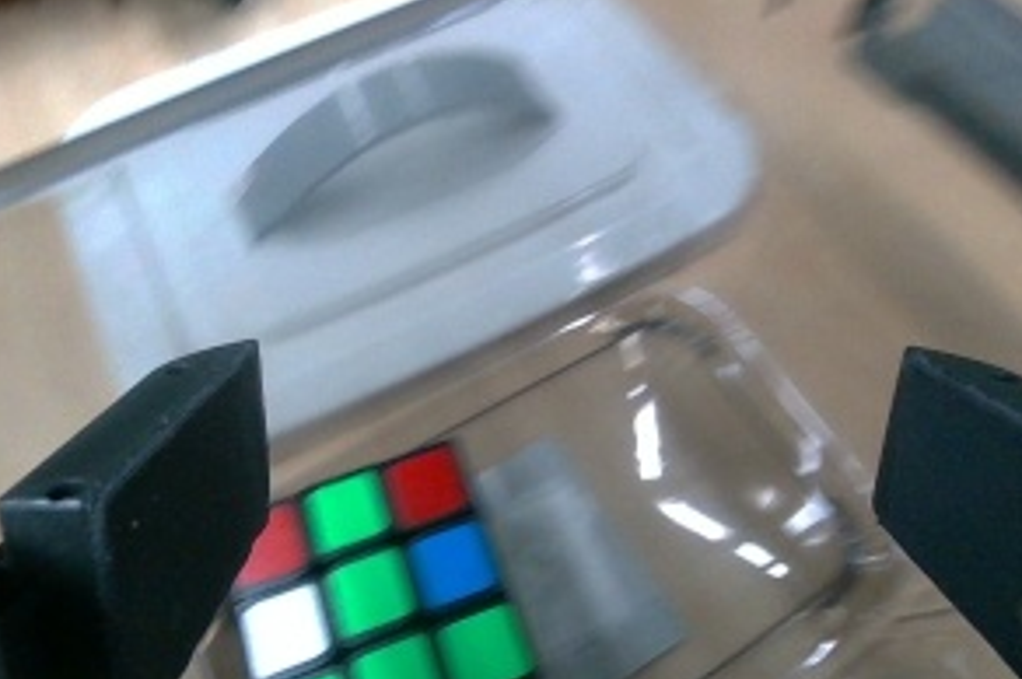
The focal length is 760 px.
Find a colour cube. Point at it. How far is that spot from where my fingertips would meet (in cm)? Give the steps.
Where the fingertips would meet: pixel (555, 393), depth ≈ 11.2 cm
Colour cube: pixel (379, 621), depth ≈ 15.9 cm
Ahead = object depth − fingertip depth = 15.9 − 11.2 = 4.7 cm
Right of the fingertips ≈ -3.3 cm
Down from the fingertips ≈ 5.0 cm
Total distance = √(ahead² + right² + down²) = √(4.7² + (-3.3)² + 5.0²) = 7.6 cm
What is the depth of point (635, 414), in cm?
24.5
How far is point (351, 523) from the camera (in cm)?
16.9
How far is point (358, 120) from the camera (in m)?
0.257
